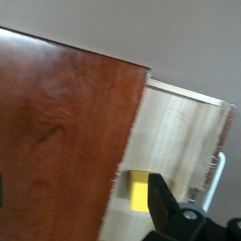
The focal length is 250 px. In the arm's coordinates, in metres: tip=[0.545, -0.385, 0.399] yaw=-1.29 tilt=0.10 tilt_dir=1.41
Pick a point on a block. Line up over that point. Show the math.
Block: pixel (139, 190)
Where the gripper would land: (95, 129)
Offset right in the picture: about 0.067 m
Offset up in the picture: about -0.108 m
Picture right, in the arm's axes = (cos(yaw), sin(yaw)) = (cos(-1.29), sin(-1.29)) = (0.277, -0.961)
Picture up, in the arm's axes = (-sin(yaw), cos(yaw)) = (0.961, 0.277)
Move = offset right * picture right + offset up * picture up = 0.067 * (0.277, -0.961) + (-0.108) * (0.961, 0.277) = (-0.085, -0.094) m
Target = tip + move = (0.545, -0.385) + (-0.085, -0.094) = (0.460, -0.479) m
Distance to move = sqrt((-0.085)^2 + (-0.094)^2) = 0.127 m
Already lined up (within 0.02 m)? 0.127 >= 0.02, so no
